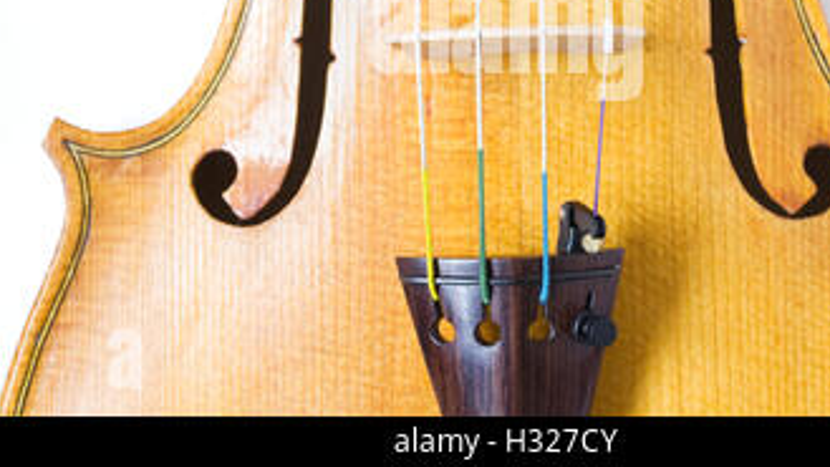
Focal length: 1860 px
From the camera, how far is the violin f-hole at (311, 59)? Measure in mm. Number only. 330
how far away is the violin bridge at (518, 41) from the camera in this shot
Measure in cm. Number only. 32.2
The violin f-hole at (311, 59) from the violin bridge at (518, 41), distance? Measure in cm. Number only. 3.8
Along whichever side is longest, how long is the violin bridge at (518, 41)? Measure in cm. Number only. 4.4
